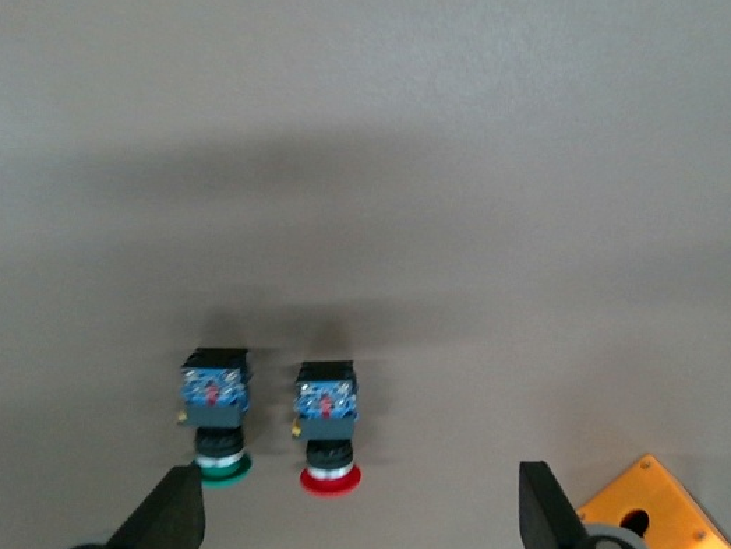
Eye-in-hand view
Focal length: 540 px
Question: What's the 3D distance the red button at pixel (x=328, y=433) to the green button at pixel (x=218, y=419)? Use a full sentence.
Answer: Measured in 3D, the distance from the red button at pixel (x=328, y=433) to the green button at pixel (x=218, y=419) is 66mm.

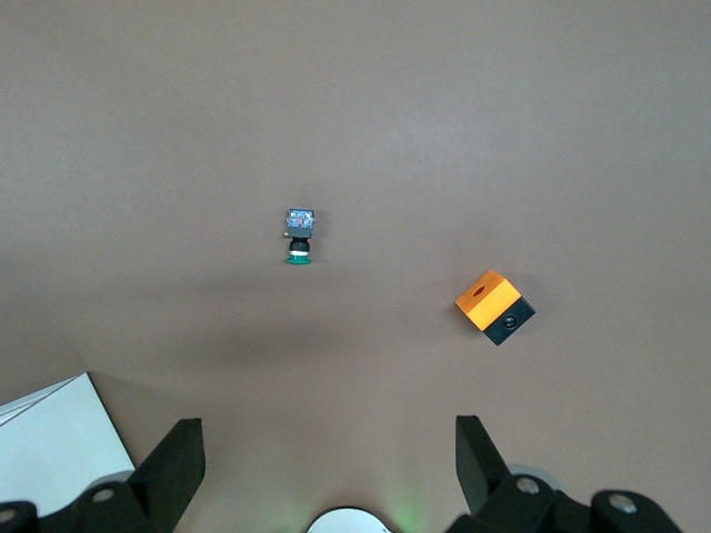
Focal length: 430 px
Question: What's the 3D distance the spot at (x=360, y=142) to the spot at (x=507, y=80)? Use a full sentence.
Answer: Measured in 3D, the distance from the spot at (x=360, y=142) to the spot at (x=507, y=80) is 223mm.

